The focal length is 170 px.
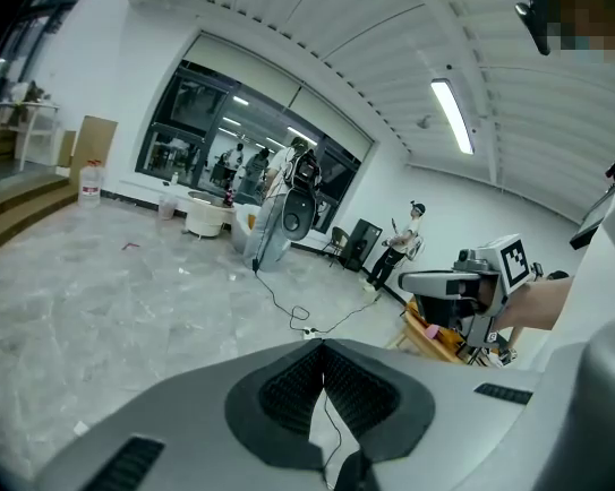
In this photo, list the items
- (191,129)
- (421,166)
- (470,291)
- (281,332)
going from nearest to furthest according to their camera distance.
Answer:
(470,291) → (281,332) → (191,129) → (421,166)

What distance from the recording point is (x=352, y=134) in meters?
2.842

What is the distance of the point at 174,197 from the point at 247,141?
1.350 m

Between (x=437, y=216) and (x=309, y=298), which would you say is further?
(x=437, y=216)

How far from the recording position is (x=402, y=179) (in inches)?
129.93

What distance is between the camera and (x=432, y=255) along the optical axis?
8.499 feet

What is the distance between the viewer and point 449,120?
138.1 cm

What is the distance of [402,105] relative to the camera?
1979mm

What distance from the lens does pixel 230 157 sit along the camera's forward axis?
7.978ft

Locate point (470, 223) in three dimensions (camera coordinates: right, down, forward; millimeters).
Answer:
(2673, -406, 2158)

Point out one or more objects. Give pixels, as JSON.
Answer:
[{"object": "tall fan", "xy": [285, 221]}]

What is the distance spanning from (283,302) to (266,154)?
2.294 m

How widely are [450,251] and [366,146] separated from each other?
8.186 feet

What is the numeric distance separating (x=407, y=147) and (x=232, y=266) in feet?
12.612

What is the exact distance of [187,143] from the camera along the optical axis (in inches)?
79.78

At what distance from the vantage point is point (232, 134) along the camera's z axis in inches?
90.03

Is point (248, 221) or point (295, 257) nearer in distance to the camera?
point (248, 221)

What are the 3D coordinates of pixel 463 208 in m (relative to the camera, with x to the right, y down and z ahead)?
(2.644, -0.672, 2.272)
